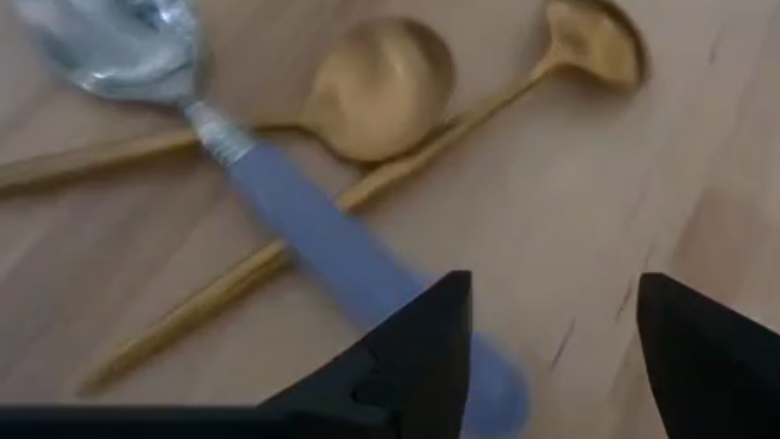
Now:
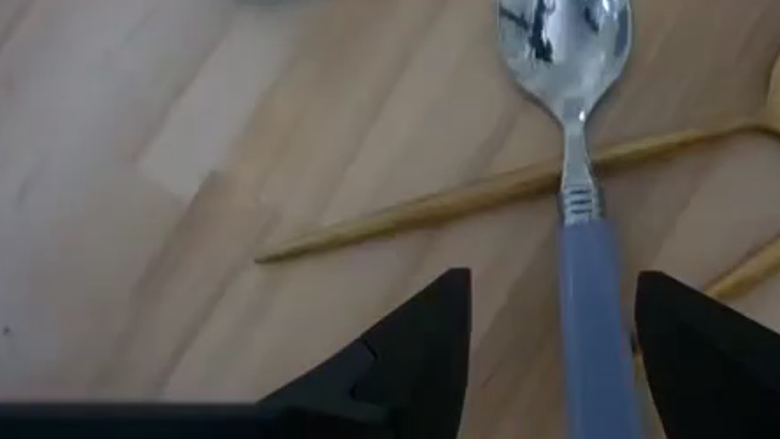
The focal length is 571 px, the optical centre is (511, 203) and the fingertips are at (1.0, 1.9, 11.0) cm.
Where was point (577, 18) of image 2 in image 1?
[123, 17]
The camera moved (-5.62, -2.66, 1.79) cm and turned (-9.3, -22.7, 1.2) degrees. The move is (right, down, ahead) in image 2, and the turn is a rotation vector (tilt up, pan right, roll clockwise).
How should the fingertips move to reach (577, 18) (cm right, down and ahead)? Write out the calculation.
Same point in image 1: (123, 17)
Lens distortion: small
With the camera's turn undone = (123, 17) rotated by (9.3, 22.7, -1.2) degrees = (378, -47)
Parallax in x = 378 − 577 = -199 px
Pixels from centre = 378 − 511 = -133 px
Depth = (focal length × move right − pixels from centre × move ahead) ÷ parallax = (571 × (-5.62) − (-133) × 1.79) ÷ (-199) = (-3209.02 − (-238.07)) ÷ (-199) = -2970.95 ÷ (-199) = 14.9 cm
Right of the camera = (x − centre x) × depth ÷ focal length = (577 − 511) × 14.9 ÷ 571 = 1.7 cm
Down from the camera = (y − centre y) × depth ÷ focal length = (18 − 203) × 14.9 ÷ 571 = -4.8 cm
From the fingertips = (right, down, depth) − fingertips = (1.7, -4.8, 14.9) − (1.0, 1.9, 11.0) = (0.7, -6.7, 3.9) cm
Would closing now pinch that exact spot? no
